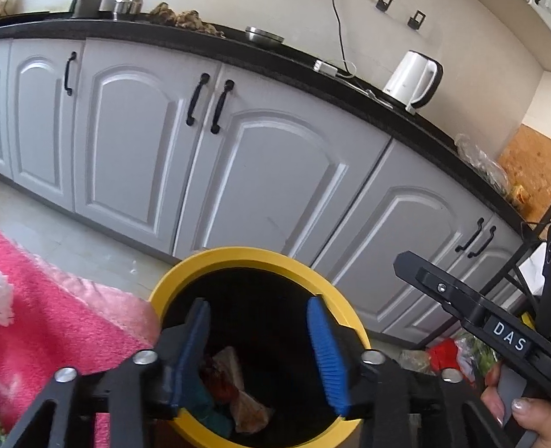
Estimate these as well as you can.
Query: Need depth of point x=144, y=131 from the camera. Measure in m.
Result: ~0.600 meters
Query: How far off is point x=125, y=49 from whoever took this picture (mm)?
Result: ~479 millimeters
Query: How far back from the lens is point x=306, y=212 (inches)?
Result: ~26.7 inches
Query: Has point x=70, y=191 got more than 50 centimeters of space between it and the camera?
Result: Yes
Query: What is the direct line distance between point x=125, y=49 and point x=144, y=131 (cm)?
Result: ~22.2 centimeters
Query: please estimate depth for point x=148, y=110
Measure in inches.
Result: ~22.4 inches
